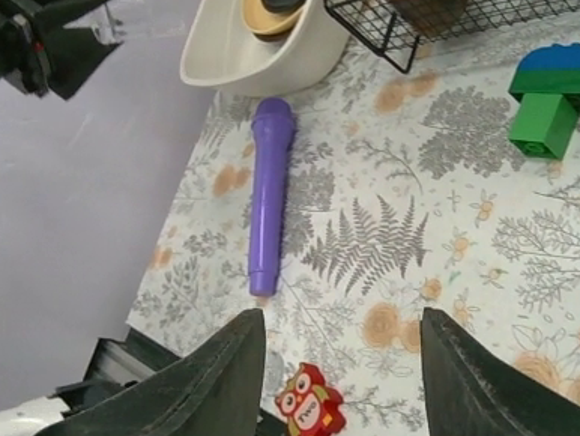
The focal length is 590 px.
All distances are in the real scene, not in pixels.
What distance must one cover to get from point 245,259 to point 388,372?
0.858 feet

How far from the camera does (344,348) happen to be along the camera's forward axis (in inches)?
20.44

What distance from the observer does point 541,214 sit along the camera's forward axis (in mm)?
419

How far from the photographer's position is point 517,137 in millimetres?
422

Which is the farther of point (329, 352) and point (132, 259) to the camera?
point (132, 259)

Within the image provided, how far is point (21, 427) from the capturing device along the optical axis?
1.665 feet

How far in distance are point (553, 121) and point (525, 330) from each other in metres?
0.149

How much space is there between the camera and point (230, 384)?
0.342 feet

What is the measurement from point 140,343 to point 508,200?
552mm

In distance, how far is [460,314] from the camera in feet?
1.446

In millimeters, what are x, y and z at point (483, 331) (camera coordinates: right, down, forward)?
(143, 84, 421)

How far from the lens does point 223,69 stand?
850 mm

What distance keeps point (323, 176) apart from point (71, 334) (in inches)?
18.27

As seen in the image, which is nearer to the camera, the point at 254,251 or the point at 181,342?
the point at 254,251

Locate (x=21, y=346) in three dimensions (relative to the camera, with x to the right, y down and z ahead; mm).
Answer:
(-361, 175, 824)

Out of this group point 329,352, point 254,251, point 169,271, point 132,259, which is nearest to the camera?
point 329,352

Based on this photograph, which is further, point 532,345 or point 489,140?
point 489,140

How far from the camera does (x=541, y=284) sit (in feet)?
1.310

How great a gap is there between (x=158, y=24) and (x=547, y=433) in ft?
1.605

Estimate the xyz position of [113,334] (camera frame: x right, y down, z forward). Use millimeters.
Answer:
(-259, 173, 892)

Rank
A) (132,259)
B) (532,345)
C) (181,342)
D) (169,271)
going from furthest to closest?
(132,259) > (169,271) > (181,342) > (532,345)

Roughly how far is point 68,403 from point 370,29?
480 mm

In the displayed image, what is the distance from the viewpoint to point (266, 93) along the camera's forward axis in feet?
2.366
